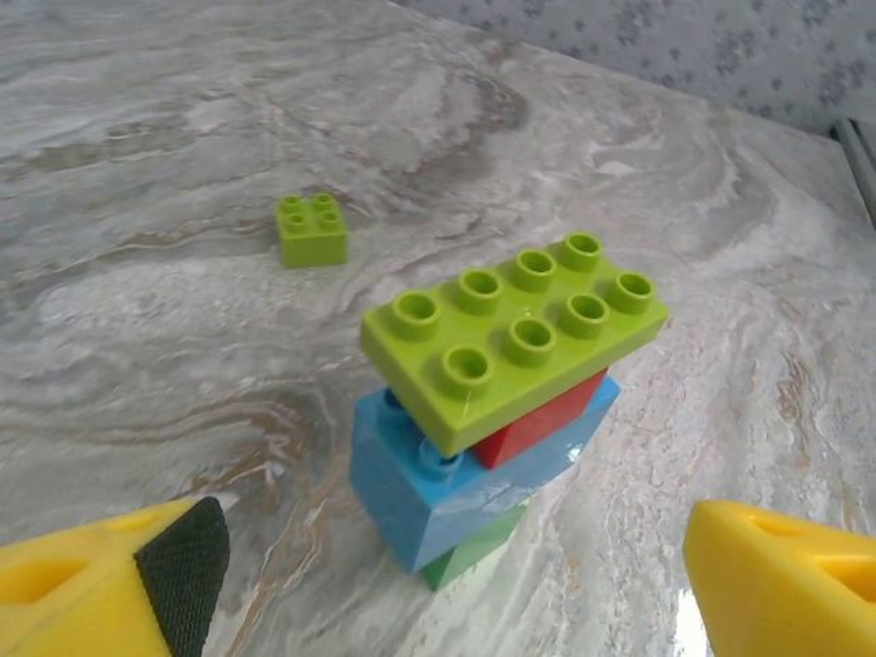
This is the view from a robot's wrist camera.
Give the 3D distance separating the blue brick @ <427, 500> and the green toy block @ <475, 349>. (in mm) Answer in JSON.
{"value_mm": 37}
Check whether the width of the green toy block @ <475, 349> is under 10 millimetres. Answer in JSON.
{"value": false}
